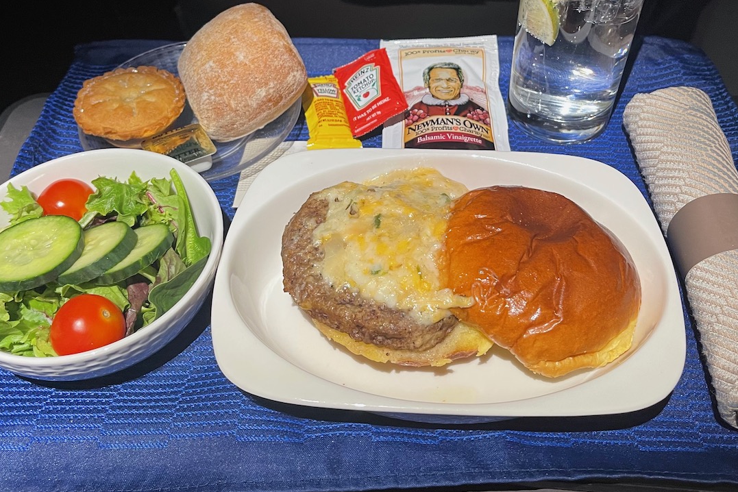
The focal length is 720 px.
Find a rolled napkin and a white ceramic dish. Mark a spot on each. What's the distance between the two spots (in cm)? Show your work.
Rolled napkin: at (731, 271), depth ≈ 31.8 cm
White ceramic dish: at (459, 387), depth ≈ 30.8 cm
Gap in the image plane ≈ 13.0 cm
Depth gap = 31.8 − 30.8 = 1.0 cm
Straight-line distance = √(gap in the image plane² + depth gap²) = √(13.0² + 1.0²) = 13.0 cm
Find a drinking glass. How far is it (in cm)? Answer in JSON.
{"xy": [575, 20], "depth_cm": 37.2}
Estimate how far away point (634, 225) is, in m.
0.330
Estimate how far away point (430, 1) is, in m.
0.513
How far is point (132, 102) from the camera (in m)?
0.403
